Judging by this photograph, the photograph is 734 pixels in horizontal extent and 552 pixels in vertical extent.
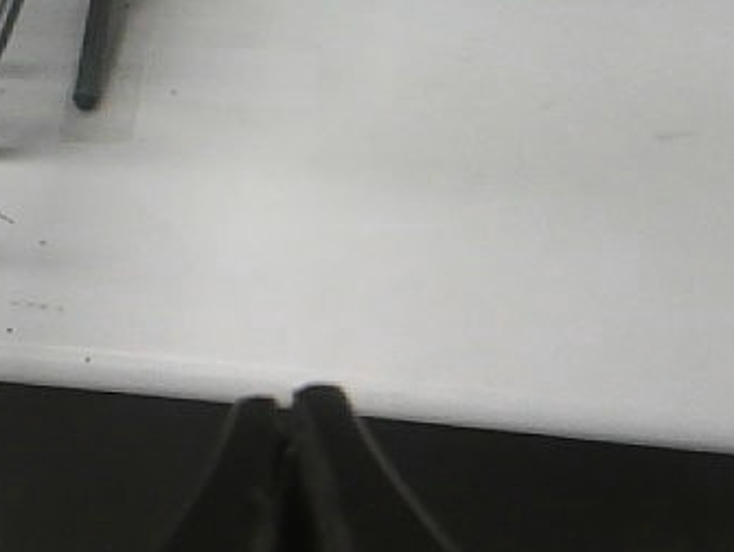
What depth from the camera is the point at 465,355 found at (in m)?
0.405

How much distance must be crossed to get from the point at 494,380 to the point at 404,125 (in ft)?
0.374

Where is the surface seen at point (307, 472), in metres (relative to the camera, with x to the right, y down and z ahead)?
(-0.005, 0.017, 0.095)

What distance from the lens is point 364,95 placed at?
454mm

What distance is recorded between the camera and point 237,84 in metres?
0.452

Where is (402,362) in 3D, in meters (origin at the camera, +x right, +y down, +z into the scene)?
(0.013, 0.031, 0.402)

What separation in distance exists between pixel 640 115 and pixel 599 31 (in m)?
0.045

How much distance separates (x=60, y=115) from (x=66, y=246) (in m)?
0.063

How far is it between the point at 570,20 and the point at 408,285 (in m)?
0.151

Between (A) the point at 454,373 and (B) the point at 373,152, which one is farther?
(B) the point at 373,152

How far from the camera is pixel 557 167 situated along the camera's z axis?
17.46 inches

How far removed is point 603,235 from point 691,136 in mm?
63

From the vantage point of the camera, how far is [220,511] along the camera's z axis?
0.089 meters

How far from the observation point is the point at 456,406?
397 millimetres

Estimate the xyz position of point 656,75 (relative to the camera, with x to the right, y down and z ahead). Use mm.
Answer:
(123, -86, 467)

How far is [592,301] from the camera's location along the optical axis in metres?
0.418

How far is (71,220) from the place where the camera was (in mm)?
418

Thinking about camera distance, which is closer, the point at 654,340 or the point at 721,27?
the point at 654,340

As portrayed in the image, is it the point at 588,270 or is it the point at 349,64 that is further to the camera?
the point at 349,64

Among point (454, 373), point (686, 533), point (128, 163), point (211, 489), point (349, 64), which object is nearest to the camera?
point (211, 489)

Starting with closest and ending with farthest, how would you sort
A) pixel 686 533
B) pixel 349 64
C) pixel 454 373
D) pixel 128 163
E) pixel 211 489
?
pixel 211 489 < pixel 454 373 < pixel 128 163 < pixel 349 64 < pixel 686 533

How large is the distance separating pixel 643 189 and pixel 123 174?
0.684 ft

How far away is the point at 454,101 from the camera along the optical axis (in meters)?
0.455
